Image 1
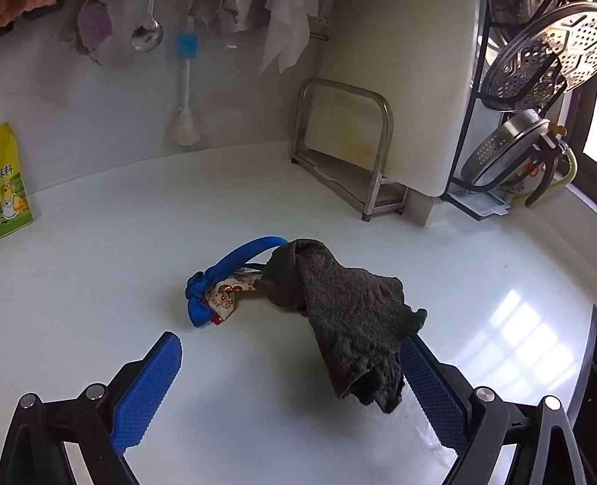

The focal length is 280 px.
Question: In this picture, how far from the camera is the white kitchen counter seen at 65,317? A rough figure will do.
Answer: 186 mm

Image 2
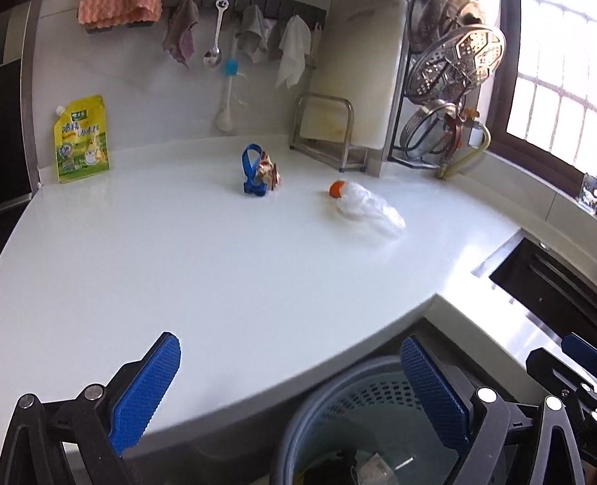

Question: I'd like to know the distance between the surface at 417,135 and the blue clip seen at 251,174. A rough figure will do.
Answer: 388 mm

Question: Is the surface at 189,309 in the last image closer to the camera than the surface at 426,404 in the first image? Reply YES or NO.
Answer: NO

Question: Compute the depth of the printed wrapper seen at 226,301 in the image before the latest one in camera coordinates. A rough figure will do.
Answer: 218 mm

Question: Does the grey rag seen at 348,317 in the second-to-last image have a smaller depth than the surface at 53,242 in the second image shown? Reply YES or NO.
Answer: YES

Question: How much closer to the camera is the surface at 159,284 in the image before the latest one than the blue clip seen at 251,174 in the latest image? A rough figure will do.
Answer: 197 mm

